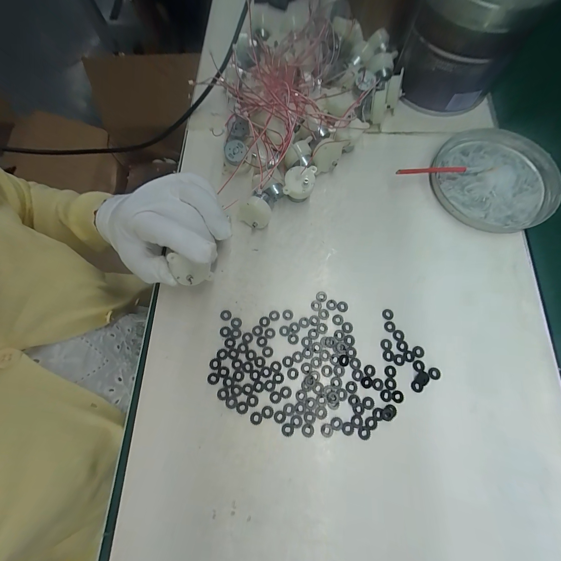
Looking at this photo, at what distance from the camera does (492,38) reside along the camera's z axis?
0.814ft

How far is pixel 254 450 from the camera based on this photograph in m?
0.21

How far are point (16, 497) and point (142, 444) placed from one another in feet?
0.24

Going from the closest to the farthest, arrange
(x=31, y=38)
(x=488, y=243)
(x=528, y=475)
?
(x=528, y=475)
(x=488, y=243)
(x=31, y=38)

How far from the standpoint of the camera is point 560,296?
26.69 inches

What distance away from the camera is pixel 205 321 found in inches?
9.44

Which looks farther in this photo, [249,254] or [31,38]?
[31,38]

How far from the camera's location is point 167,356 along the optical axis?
234mm

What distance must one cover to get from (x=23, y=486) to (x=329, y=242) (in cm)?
29.6

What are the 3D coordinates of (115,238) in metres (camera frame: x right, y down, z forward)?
(-0.147, -0.037, 0.220)

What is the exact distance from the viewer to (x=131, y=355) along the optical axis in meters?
0.27

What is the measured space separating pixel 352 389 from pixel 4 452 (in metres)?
0.25

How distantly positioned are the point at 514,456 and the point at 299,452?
0.18 m

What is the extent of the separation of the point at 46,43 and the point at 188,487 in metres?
1.98

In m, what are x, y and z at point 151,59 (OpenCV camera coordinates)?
(-0.294, -0.505, 0.565)

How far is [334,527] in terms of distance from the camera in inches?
7.77

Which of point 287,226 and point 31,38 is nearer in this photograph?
point 287,226

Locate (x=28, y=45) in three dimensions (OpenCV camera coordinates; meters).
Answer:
(-1.239, -1.158, 1.216)

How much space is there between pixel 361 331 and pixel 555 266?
748 millimetres

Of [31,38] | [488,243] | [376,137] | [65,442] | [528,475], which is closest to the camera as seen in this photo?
[65,442]

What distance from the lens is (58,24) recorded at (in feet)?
3.85

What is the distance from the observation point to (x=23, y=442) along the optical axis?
162 millimetres

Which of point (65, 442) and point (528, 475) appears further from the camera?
point (528, 475)
